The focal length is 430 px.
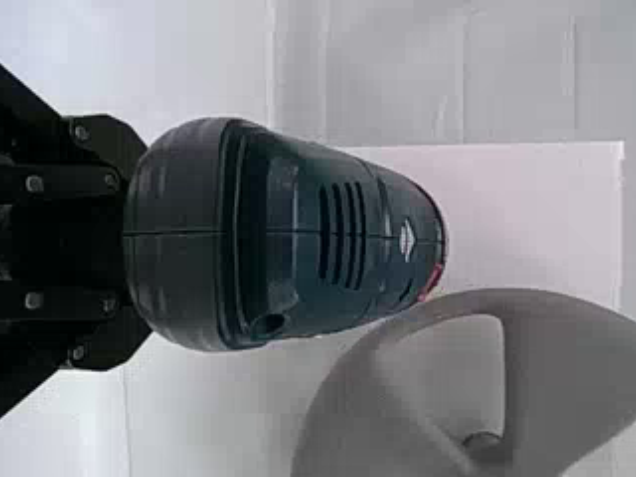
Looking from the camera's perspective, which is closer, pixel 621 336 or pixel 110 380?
pixel 621 336

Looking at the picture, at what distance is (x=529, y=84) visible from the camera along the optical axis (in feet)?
2.822

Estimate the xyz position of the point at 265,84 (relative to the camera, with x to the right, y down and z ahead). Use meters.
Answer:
(-0.104, -0.311, 0.878)

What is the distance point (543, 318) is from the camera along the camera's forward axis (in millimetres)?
239

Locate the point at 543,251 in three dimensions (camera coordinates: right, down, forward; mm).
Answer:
(176, 10, 319)

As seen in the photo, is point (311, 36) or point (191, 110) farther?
point (311, 36)

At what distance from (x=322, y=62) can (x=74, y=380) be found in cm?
77.4

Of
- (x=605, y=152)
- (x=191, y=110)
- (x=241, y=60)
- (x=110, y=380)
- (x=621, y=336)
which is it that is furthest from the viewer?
(x=241, y=60)

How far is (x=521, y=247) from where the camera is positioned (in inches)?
12.65

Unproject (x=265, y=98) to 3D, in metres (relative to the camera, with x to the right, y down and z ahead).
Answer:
(-0.104, -0.282, 0.876)

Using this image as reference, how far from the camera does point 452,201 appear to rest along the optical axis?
1.070 feet

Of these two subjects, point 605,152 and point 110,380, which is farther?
point 110,380

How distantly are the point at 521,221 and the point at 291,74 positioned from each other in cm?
71.1

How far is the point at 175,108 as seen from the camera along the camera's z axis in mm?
482

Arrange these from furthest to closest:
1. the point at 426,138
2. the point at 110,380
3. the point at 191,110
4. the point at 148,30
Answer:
the point at 426,138 → the point at 191,110 → the point at 148,30 → the point at 110,380

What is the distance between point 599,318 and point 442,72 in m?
0.763

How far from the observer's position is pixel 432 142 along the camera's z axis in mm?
890

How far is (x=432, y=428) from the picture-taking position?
0.265m

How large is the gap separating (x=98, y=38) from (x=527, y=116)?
804 millimetres

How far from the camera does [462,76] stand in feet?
2.876

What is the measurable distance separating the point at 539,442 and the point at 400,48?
83.0 centimetres

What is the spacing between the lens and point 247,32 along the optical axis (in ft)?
2.502

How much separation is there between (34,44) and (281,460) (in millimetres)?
350
